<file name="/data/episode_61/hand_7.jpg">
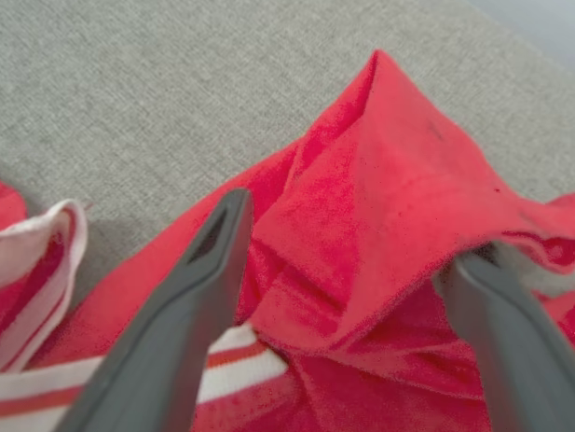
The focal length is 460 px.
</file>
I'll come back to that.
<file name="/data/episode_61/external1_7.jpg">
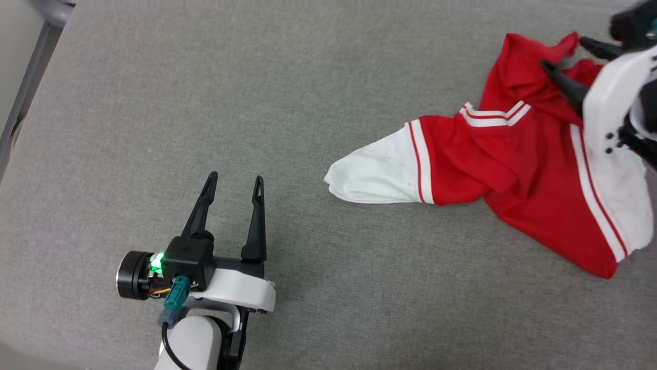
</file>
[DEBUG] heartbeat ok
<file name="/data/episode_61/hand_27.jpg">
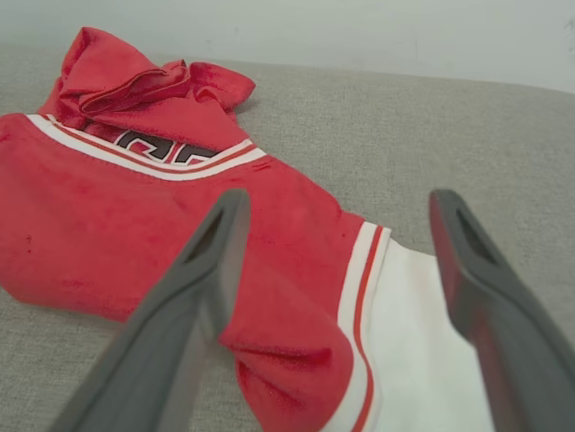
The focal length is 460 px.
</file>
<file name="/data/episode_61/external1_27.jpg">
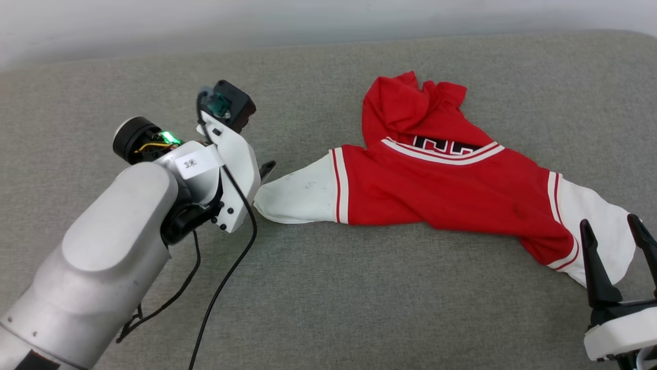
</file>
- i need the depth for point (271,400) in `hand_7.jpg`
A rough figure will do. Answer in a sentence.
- I'd estimate 13 cm.
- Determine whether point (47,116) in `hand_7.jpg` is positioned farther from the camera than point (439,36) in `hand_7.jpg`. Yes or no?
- No.
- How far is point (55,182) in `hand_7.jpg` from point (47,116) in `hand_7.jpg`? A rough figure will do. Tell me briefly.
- approx 3 cm
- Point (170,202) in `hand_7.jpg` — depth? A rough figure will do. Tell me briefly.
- Estimated at 16 cm.
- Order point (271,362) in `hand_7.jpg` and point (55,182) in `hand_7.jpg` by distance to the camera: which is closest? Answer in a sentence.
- Point (271,362) in `hand_7.jpg` is closer to the camera.
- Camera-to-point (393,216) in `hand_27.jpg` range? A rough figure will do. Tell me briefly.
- About 28 cm.
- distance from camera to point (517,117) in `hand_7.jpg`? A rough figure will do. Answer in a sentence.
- Its depth is about 18 cm.
